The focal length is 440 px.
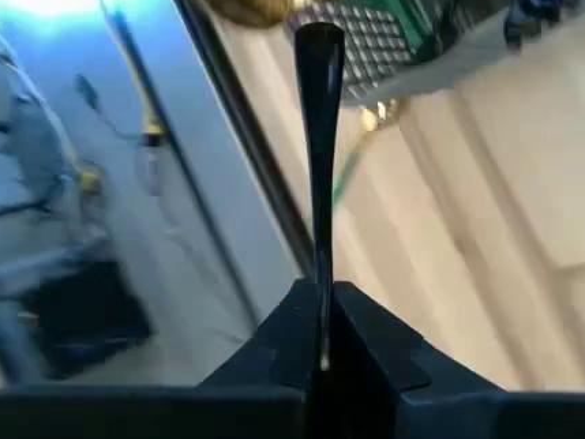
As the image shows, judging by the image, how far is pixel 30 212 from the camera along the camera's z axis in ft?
8.492

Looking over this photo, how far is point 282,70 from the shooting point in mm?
436

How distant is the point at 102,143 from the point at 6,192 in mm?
898

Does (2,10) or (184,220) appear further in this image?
(2,10)

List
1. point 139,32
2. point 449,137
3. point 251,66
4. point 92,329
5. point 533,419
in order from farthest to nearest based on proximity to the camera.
point 92,329 → point 139,32 → point 251,66 → point 449,137 → point 533,419

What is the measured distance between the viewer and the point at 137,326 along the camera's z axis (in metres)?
2.316

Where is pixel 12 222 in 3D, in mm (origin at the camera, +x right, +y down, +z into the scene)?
(-1644, 20, 2536)

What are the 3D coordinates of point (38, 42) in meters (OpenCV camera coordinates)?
(-1.365, -0.949, 2.337)

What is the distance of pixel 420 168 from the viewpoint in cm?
37.1

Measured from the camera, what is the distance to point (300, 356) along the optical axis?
66 millimetres

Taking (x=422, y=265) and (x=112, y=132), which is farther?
(x=112, y=132)

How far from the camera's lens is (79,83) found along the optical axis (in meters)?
2.167

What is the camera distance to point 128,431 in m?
0.034

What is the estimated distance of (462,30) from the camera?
213 mm

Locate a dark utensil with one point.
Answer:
(319, 171)

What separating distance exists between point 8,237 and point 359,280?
2704 millimetres

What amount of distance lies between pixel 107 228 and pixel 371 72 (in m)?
2.382

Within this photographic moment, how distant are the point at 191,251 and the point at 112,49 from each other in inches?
37.28
